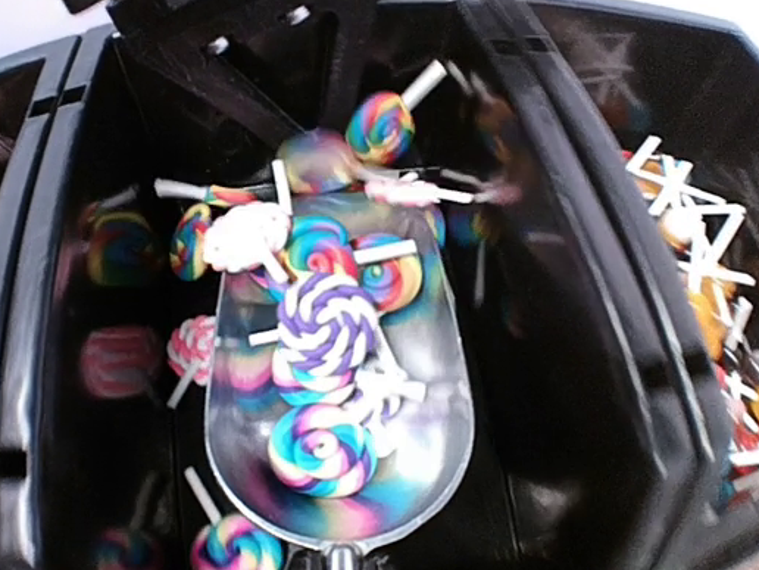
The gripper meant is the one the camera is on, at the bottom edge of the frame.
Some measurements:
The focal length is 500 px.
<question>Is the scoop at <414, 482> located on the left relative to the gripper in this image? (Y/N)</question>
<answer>N</answer>
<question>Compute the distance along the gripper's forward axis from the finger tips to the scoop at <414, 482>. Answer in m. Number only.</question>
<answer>0.014</answer>
